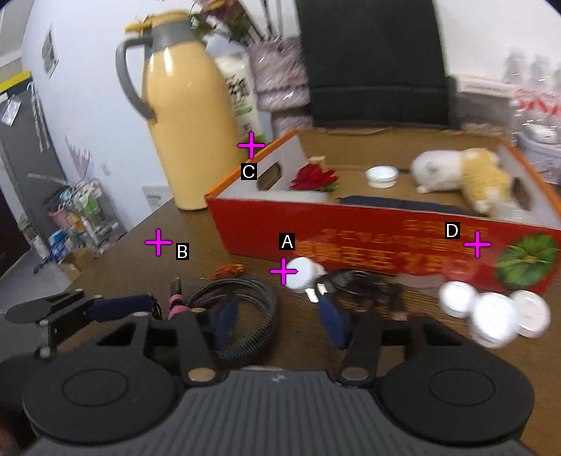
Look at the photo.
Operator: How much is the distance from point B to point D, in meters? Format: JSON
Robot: {"value_m": 0.358}
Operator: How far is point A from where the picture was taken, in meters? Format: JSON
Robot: {"value_m": 0.237}
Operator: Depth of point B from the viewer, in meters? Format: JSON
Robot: {"value_m": 0.333}
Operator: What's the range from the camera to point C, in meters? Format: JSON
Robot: {"value_m": 0.508}
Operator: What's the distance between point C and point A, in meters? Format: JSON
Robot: {"value_m": 0.351}
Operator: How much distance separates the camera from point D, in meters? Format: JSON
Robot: {"value_m": 0.142}
